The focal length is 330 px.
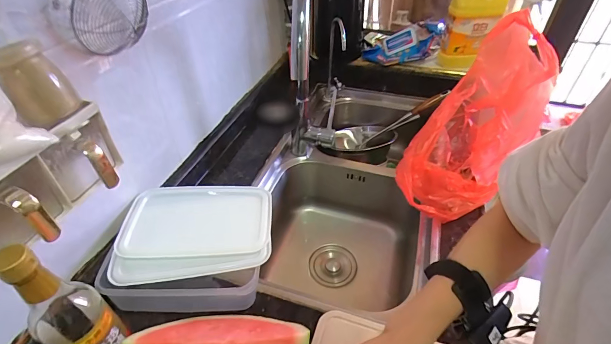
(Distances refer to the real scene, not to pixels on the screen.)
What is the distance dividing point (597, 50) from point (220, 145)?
2511 millimetres

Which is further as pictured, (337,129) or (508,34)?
(337,129)

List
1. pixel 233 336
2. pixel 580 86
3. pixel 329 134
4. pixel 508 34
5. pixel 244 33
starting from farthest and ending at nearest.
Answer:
pixel 580 86 → pixel 244 33 → pixel 329 134 → pixel 508 34 → pixel 233 336

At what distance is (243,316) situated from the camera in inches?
18.99

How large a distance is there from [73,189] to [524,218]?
483 mm

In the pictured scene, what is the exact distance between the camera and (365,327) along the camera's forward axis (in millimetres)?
492

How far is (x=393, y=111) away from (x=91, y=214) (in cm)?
86.7

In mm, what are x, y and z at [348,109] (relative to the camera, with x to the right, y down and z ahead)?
(139, -202, 1082)

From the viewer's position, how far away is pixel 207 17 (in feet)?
2.58

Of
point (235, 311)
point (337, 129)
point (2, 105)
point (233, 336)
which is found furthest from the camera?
point (337, 129)

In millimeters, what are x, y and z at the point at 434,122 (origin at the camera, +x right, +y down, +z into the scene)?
(251, -96, 653)

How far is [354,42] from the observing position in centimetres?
113.4

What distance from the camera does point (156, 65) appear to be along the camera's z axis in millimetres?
603

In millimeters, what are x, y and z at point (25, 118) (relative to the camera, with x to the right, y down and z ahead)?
(-278, -53, 332)

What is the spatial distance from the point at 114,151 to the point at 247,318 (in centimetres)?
28.5

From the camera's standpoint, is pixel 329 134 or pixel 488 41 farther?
pixel 329 134

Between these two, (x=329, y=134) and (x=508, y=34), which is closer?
(x=508, y=34)

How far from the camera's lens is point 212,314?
0.49 m

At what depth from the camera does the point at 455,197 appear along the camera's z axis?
0.61 m

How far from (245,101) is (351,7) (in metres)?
0.45

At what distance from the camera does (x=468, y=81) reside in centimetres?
66.1

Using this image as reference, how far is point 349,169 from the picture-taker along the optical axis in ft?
2.72

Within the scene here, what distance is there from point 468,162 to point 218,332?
587 mm
